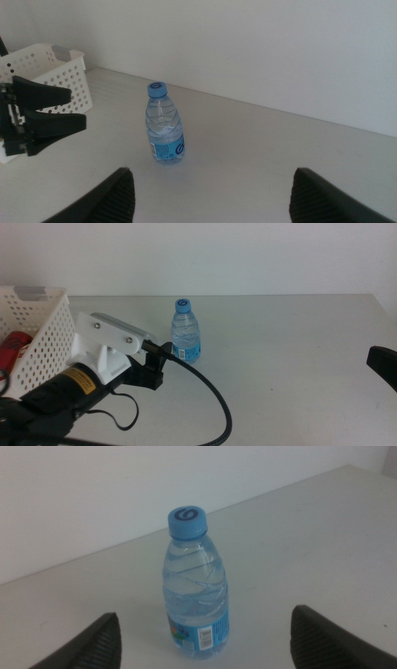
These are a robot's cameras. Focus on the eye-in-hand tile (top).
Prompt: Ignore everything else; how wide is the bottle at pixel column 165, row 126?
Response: 6.3cm.

